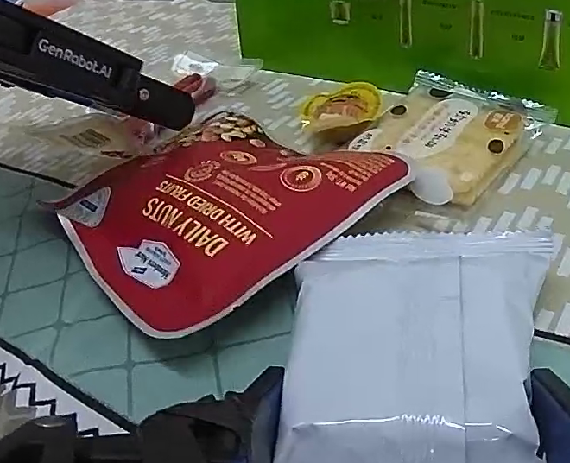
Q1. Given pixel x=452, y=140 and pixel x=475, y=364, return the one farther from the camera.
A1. pixel x=452, y=140

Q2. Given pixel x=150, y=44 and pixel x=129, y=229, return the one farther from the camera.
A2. pixel x=150, y=44

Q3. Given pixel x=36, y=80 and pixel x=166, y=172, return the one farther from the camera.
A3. pixel x=166, y=172

